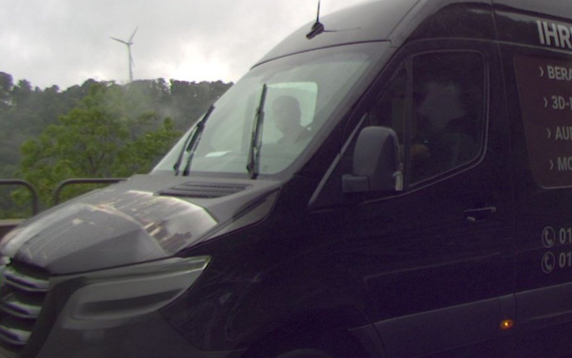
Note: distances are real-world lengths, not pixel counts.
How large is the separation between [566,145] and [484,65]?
69 centimetres

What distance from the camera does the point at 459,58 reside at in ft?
11.3

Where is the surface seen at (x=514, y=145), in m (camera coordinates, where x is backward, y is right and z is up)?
(-3.74, 1.33, 0.18)

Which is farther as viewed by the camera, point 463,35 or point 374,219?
point 463,35

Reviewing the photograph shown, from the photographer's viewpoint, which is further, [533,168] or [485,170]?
[533,168]

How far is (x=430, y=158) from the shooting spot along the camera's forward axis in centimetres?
345

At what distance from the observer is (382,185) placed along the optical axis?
3058mm

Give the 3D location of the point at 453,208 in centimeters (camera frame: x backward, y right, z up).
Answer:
(-327, 84, -14)

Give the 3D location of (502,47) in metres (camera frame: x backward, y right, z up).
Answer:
(-3.57, 1.21, 0.71)

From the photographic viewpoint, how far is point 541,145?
363 centimetres

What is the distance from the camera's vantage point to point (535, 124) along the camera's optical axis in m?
3.70

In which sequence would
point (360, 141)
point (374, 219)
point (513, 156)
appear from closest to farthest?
1. point (374, 219)
2. point (513, 156)
3. point (360, 141)

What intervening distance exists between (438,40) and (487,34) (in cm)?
50

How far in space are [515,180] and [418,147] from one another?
0.74 metres

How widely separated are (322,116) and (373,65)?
797mm

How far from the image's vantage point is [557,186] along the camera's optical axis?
149 inches

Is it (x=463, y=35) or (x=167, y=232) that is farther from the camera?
(x=463, y=35)

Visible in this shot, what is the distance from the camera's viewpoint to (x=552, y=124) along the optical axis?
151 inches

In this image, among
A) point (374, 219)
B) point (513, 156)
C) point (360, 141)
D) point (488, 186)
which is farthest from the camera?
point (360, 141)

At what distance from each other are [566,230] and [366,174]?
1.47 m

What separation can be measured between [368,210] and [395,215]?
16cm

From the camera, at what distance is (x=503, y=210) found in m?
3.51

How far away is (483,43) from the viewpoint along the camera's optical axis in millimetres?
3601
